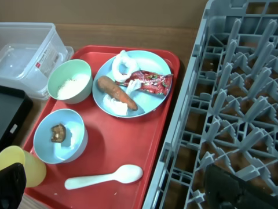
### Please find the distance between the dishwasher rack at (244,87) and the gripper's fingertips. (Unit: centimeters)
37.7

